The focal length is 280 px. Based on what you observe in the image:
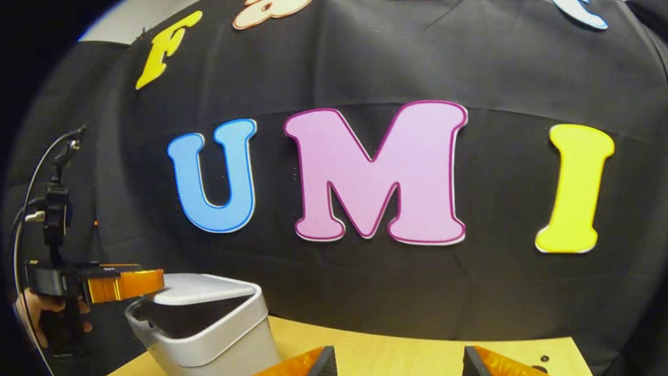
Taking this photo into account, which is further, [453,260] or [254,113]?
[254,113]

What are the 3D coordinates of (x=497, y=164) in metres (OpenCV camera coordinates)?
(0.295, -0.062, 0.427)

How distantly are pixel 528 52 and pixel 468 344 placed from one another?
80.4 cm

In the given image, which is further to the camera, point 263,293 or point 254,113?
point 263,293

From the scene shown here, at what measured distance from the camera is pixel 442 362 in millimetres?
451

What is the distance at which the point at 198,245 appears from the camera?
2.453ft

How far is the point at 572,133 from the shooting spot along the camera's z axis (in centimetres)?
35.8

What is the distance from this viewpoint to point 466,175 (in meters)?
0.451

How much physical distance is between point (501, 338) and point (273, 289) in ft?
2.098

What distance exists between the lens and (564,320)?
395 mm

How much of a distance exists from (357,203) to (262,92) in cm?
37.0

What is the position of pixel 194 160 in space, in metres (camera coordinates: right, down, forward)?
(-0.385, -0.102, 0.665)

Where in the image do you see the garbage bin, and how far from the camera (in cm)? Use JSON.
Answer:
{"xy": [209, 338], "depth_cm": 26.8}

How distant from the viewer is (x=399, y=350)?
0.526m

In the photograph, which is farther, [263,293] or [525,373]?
[263,293]

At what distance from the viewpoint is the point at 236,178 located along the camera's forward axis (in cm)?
63.1

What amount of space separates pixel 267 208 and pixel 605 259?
81.6 centimetres

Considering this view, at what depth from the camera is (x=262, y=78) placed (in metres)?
0.579
